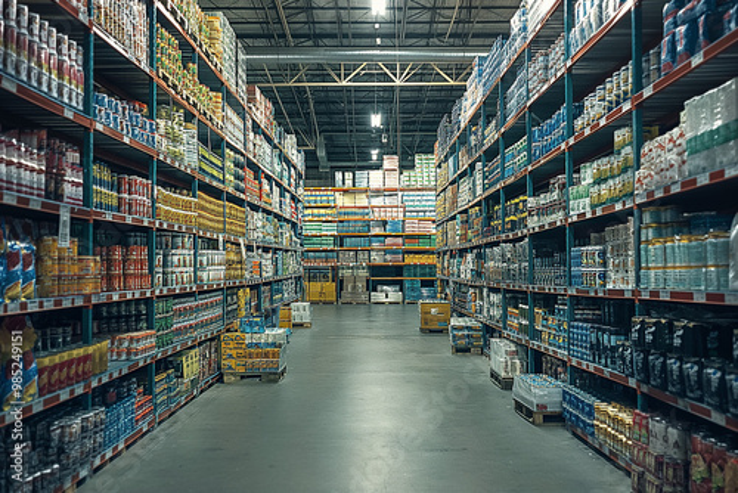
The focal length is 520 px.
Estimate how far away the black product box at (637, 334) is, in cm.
350.6
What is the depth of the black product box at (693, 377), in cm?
296.3
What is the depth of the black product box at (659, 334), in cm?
332.6
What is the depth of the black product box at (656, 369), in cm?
333.2
